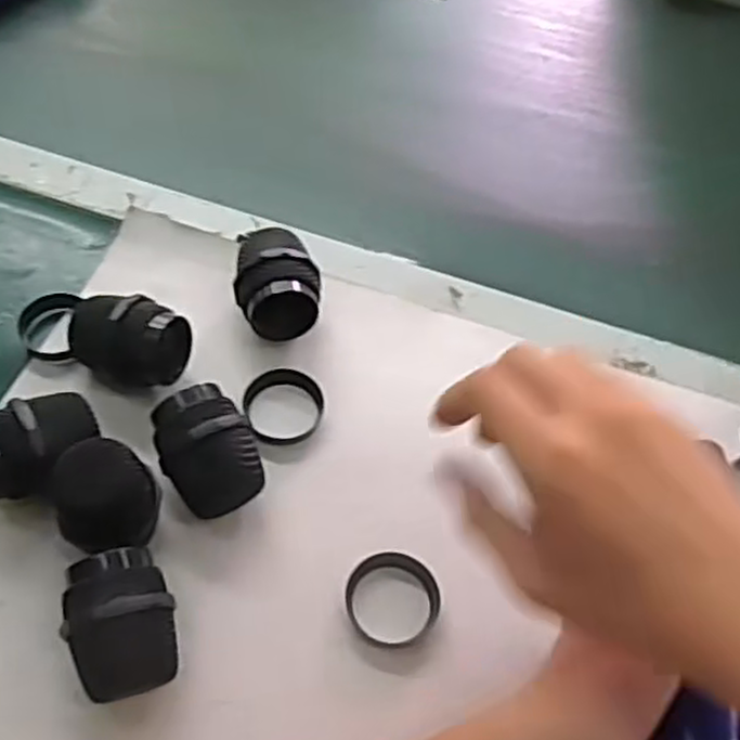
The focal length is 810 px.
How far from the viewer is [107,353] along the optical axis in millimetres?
422

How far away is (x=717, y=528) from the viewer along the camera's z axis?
0.27 metres

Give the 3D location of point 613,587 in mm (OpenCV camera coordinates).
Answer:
(75, 69, 260)

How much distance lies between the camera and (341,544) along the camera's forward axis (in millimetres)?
406

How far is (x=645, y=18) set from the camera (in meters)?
0.72

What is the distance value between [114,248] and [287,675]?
0.28 metres

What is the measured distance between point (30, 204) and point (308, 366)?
8.75 inches

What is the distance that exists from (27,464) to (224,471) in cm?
9.4

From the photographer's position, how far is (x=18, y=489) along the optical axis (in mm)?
385

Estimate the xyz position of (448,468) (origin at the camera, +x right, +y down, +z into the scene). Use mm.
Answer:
(30, 41, 336)

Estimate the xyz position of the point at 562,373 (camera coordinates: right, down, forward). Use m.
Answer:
(0.068, 0.002, 0.298)

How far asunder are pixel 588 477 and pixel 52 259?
36.5cm

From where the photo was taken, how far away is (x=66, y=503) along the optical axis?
0.36m

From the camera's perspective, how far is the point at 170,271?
488 millimetres

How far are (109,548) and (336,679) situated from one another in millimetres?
120

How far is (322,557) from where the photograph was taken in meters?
0.40

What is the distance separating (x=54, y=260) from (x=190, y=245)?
3.32 inches

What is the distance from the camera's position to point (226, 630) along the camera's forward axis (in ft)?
1.22
